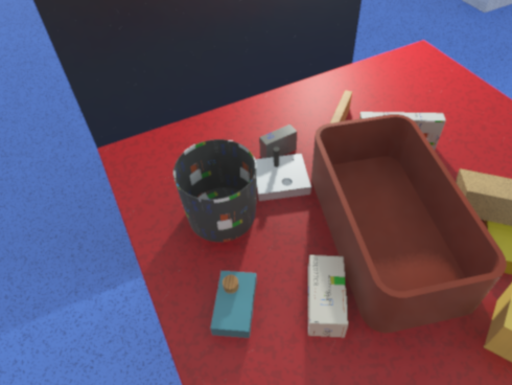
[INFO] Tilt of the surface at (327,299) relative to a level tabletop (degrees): 0
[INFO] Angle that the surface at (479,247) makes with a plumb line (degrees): 0
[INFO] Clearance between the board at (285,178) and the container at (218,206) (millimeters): 9
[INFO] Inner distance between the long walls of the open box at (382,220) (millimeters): 157
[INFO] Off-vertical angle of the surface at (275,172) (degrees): 89
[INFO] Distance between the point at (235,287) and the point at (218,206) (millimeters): 111
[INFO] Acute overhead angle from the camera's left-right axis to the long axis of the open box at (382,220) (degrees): 79
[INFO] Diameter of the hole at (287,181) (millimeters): 19
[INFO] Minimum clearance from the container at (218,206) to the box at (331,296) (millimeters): 113
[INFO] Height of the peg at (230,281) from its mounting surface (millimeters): 13
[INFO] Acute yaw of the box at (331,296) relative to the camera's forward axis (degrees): 7
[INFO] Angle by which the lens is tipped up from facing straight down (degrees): 40
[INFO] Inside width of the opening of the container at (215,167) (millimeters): 118
